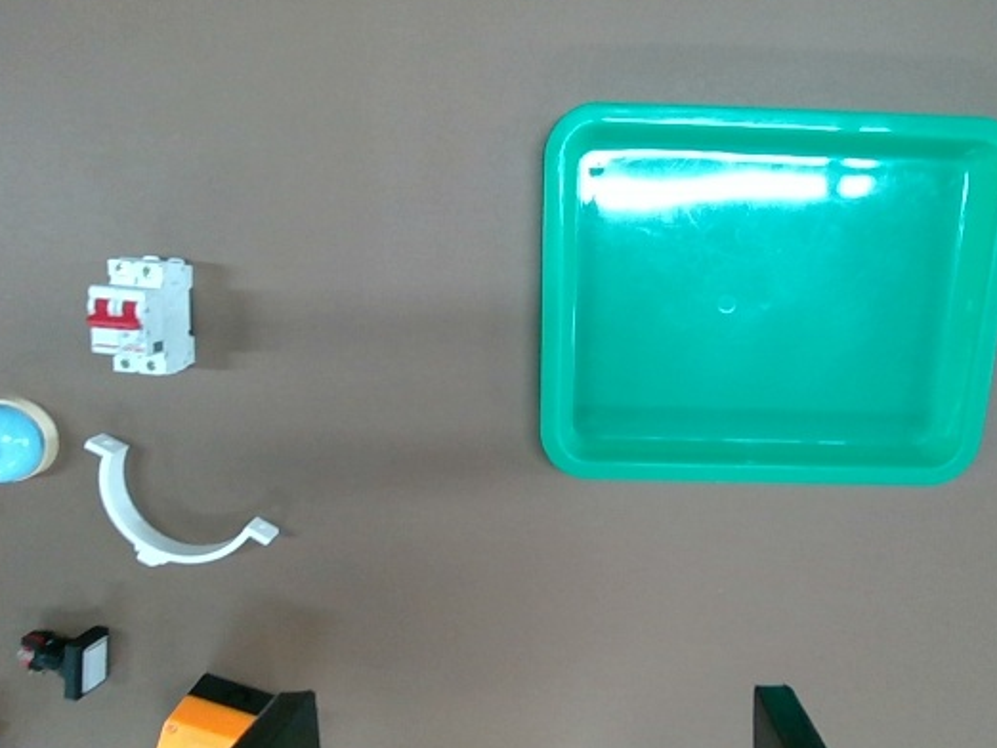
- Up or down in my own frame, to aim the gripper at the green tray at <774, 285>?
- up
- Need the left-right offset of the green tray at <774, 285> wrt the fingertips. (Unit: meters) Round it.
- 0.15 m to the right
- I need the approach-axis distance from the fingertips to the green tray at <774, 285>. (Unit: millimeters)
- approximately 398 mm
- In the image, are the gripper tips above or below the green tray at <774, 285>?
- below
